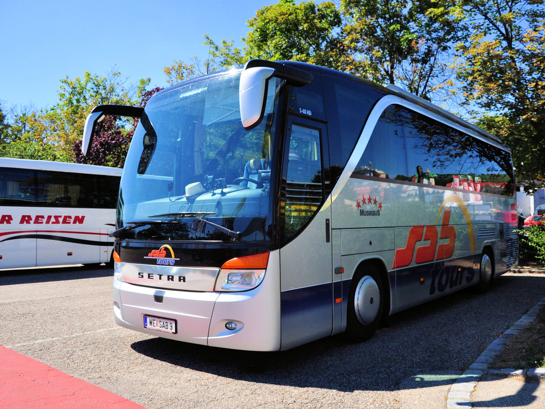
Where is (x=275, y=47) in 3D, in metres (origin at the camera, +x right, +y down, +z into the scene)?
(0.12, -7.00, 20.67)

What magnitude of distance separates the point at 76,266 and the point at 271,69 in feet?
49.1

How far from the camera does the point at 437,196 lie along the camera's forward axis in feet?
26.1

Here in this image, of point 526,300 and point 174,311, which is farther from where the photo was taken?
point 526,300

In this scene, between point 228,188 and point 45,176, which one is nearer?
point 228,188

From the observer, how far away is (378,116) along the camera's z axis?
6444mm

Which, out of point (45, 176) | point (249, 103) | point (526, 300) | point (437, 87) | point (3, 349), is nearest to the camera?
point (249, 103)

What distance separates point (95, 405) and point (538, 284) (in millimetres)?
10857

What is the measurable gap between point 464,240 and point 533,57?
7.72 metres

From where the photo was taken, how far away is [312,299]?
493 cm

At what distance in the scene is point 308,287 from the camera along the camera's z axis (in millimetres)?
4883

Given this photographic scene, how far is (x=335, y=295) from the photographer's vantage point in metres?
5.28

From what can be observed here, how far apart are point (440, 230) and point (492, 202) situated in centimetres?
347

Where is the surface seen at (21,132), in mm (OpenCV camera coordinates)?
(-24266, -6942, 45475)

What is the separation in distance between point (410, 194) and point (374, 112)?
5.03ft

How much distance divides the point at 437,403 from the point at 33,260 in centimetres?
1276

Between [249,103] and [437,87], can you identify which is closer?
[249,103]

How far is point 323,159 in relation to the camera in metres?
5.27

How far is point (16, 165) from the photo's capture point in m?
13.4

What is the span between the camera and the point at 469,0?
14912 mm

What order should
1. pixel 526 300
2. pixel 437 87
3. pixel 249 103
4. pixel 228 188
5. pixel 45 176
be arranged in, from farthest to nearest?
pixel 437 87 → pixel 45 176 → pixel 526 300 → pixel 228 188 → pixel 249 103

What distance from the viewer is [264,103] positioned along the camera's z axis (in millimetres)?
3991

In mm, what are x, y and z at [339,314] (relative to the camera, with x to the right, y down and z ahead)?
(780, 1270, 5351)
